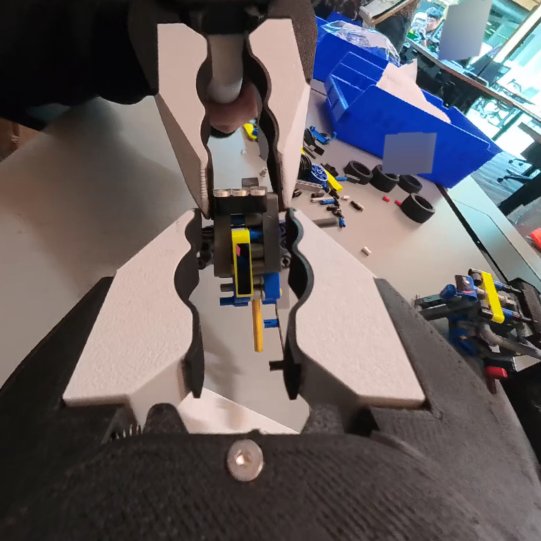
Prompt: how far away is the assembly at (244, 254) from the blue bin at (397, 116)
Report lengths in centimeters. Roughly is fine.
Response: about 51 cm

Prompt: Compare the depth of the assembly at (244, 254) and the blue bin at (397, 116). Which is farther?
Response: the blue bin

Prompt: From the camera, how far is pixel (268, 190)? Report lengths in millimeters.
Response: about 354 mm

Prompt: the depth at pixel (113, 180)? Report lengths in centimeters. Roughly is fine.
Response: about 26 cm

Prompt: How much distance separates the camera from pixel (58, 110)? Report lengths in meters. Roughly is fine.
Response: about 0.30 m

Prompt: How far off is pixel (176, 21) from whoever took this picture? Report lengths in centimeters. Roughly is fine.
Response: about 15 cm

